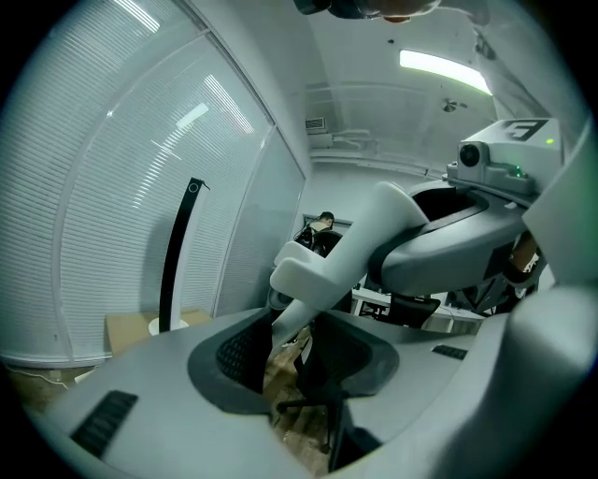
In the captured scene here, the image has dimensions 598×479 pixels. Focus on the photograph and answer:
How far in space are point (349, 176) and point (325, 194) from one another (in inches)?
22.95

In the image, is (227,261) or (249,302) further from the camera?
(249,302)

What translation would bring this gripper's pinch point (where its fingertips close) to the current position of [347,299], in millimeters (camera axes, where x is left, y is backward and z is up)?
(-155, -305, -136)

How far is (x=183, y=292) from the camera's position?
840mm

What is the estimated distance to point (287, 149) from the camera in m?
1.718

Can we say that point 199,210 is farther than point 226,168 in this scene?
No

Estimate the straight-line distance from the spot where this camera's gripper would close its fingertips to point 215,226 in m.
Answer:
1.140

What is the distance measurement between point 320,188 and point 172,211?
2.394m

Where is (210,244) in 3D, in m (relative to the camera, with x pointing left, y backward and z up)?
(0.676, -1.024, -0.033)

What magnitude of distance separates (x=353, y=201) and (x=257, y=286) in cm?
206.8

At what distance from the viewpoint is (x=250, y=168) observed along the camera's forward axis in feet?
4.086

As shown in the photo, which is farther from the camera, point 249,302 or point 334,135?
point 334,135

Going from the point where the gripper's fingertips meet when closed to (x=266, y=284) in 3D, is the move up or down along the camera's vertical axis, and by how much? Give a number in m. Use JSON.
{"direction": "down", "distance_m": 0.578}

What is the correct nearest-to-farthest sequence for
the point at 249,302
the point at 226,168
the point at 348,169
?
the point at 226,168, the point at 249,302, the point at 348,169

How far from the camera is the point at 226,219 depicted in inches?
44.32

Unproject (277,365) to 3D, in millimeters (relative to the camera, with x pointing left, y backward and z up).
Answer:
(166, -1009, -1112)

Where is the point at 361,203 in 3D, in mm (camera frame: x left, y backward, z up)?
(-1135, -2285, 643)

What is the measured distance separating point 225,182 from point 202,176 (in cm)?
21.4

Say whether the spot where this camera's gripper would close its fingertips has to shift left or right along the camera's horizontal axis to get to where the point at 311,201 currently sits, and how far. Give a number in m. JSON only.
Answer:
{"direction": "right", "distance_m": 0.290}

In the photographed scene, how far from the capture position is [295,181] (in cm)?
211.9

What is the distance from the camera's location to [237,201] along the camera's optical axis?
1197mm

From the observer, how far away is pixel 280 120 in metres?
1.430

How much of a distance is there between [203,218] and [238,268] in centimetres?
63.7

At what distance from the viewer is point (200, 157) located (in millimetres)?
784

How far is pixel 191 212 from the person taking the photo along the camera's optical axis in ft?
1.906

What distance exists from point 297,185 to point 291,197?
274 millimetres

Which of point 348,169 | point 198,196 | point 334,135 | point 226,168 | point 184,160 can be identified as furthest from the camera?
point 348,169
